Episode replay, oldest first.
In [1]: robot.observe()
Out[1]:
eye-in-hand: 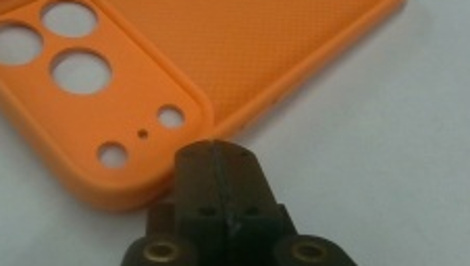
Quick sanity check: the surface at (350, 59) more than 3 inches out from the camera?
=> yes
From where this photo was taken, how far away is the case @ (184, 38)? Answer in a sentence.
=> I'd estimate 5.4 inches.
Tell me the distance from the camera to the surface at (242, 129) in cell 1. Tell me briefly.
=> Depth: 4.8 inches.
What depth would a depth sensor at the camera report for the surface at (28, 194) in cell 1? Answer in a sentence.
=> It's about 4.0 inches away.
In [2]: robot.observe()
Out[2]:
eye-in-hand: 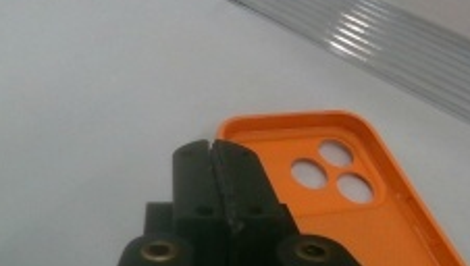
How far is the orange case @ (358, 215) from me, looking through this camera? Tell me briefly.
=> Depth: 7.6 inches.
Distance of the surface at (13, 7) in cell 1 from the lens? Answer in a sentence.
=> The camera is 4.8 inches from the surface at (13, 7) in cell 1.
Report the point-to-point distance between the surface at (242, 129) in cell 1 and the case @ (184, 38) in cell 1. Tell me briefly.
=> Looks like 1.5 inches.
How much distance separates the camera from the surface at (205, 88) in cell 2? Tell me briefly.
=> 9.2 inches, roughly.
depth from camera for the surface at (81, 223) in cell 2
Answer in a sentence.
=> It's roughly 6.3 inches from the lens.
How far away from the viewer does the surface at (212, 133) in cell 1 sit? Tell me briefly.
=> 4.2 inches from the camera.
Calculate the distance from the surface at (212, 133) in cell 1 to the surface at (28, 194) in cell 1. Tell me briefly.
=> 1.8 inches
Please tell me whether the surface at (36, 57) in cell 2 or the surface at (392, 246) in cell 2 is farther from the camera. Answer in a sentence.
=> The surface at (36, 57) in cell 2 is further away.
